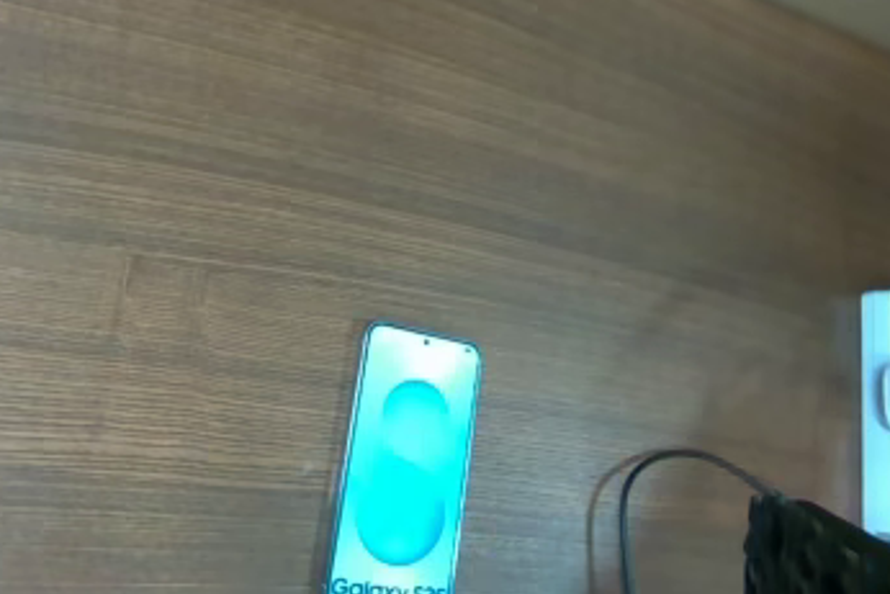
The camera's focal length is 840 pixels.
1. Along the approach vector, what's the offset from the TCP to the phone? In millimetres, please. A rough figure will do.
about 251 mm
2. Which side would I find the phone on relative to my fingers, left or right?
right
